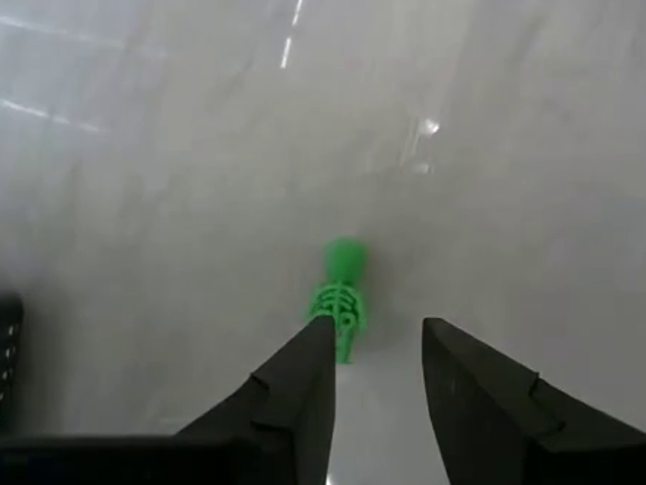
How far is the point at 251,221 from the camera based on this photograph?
14.3cm

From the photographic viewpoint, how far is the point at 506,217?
136mm

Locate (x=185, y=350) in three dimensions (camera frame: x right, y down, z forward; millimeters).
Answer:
(-43, 34, 149)

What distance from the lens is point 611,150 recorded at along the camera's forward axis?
131 millimetres

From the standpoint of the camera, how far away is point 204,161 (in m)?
0.14

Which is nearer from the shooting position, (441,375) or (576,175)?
(441,375)

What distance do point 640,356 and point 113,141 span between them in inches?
6.69

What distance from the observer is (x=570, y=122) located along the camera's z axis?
132mm

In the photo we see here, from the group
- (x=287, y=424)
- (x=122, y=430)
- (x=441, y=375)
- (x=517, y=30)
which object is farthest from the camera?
(x=122, y=430)

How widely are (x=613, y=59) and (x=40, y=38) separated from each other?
0.547 feet

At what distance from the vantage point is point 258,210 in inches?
5.62

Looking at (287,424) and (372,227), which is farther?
(372,227)

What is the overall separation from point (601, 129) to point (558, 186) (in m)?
0.02

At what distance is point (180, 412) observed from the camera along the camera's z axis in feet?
0.49

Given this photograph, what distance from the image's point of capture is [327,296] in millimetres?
132

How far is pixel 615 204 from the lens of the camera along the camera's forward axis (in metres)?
0.13

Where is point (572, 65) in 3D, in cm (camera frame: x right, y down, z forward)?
(6.9, -4.9, 13.1)

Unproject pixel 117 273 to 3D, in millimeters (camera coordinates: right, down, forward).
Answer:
(-64, 10, 149)

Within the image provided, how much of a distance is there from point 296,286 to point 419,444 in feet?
0.20

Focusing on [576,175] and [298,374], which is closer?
[298,374]

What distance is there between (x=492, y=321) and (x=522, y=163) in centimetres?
4.7

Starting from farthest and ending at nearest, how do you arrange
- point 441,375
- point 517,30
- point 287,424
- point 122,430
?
point 122,430, point 517,30, point 441,375, point 287,424

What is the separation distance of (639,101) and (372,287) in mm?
91
